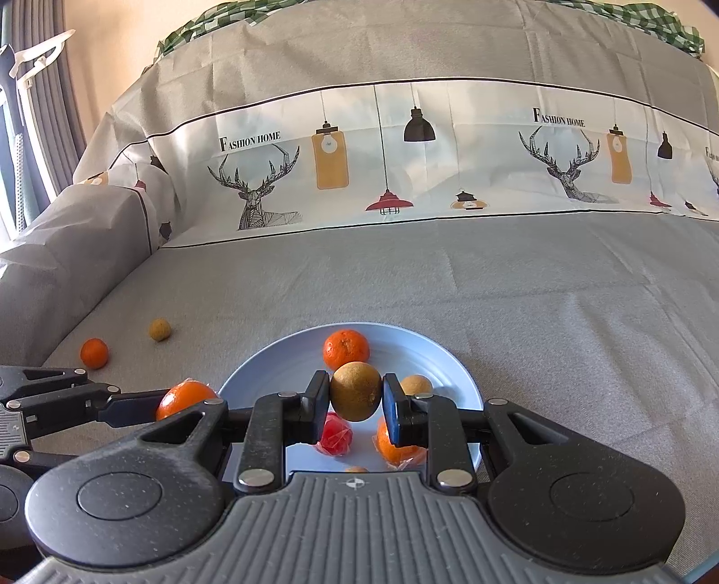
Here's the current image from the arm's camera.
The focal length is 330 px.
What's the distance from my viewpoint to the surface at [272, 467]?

~60mm

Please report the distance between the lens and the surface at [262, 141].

~589mm

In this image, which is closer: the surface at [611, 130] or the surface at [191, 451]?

the surface at [191, 451]

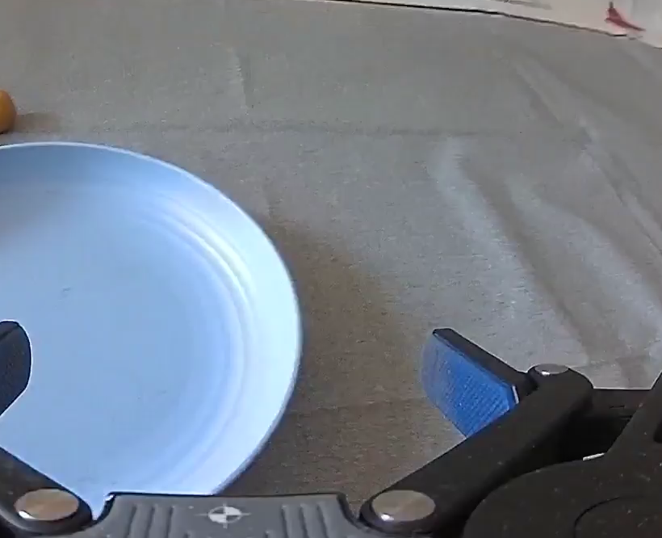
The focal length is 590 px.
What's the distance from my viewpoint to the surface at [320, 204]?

~326mm

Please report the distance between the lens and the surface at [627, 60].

~610mm

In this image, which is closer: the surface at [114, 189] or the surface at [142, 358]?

the surface at [142, 358]

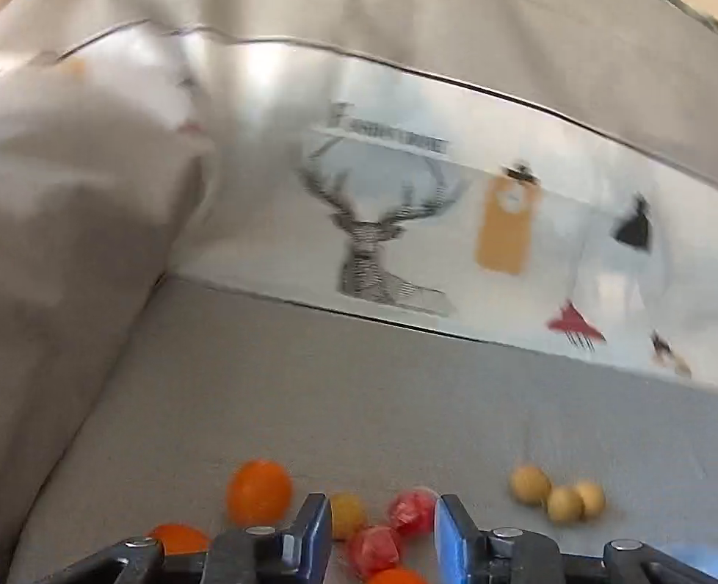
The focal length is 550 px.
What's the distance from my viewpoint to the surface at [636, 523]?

~356mm

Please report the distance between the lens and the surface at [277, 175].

~583mm

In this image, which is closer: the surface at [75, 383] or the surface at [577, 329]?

the surface at [75, 383]

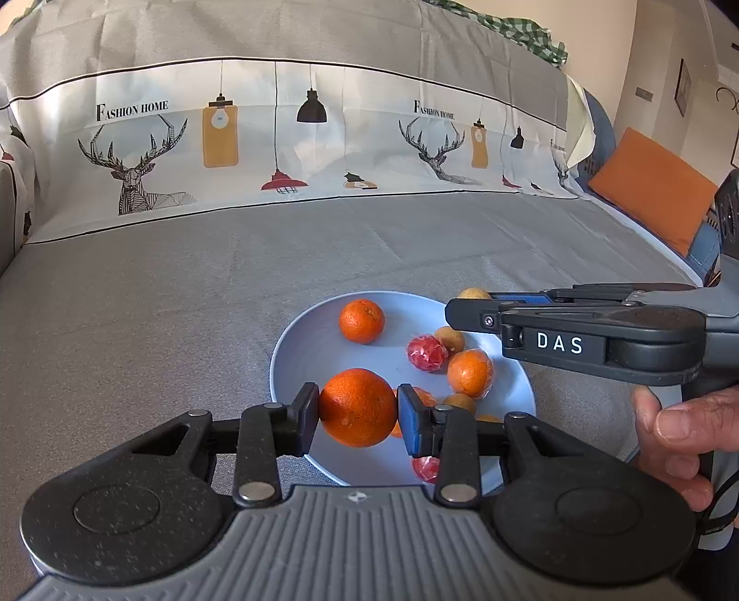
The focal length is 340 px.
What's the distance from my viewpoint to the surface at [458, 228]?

~527mm

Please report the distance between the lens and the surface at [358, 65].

~552mm

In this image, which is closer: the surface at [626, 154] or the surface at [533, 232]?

the surface at [533, 232]

